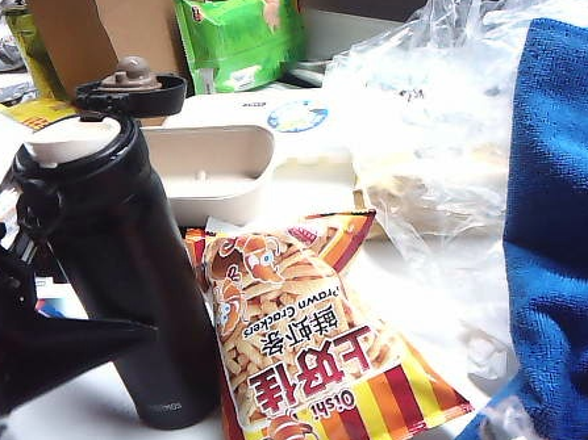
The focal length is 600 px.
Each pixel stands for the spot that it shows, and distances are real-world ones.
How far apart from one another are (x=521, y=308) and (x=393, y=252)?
0.166 metres

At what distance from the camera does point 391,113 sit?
20.42 inches

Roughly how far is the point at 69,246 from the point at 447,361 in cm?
25.0

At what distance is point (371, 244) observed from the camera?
497mm

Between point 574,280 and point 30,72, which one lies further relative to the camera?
point 30,72

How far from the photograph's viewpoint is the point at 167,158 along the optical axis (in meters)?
0.594

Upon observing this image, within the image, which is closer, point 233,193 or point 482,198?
point 482,198

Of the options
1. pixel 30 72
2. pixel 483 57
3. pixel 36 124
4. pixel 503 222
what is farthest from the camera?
pixel 30 72

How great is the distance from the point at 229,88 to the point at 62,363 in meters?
0.442

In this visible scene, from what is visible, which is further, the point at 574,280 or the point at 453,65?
the point at 453,65

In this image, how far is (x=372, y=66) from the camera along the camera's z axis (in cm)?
52.7

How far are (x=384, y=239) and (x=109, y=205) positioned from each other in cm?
26.7

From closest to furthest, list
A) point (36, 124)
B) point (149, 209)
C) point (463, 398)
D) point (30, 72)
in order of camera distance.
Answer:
1. point (149, 209)
2. point (463, 398)
3. point (36, 124)
4. point (30, 72)

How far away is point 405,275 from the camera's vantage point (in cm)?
46.5

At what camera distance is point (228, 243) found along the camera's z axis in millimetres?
408

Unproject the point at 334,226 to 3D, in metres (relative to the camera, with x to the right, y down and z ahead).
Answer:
(0.027, 0.004, 0.397)

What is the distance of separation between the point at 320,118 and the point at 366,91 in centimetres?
7.1

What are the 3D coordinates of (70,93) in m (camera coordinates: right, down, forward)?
(-0.243, -0.137, 0.651)

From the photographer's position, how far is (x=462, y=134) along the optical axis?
0.478 m

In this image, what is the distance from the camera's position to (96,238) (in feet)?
0.972

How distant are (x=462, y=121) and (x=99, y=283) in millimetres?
314

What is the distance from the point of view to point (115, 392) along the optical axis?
1.398ft

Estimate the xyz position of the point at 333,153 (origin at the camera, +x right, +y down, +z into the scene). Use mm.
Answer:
(37, -63, 561)
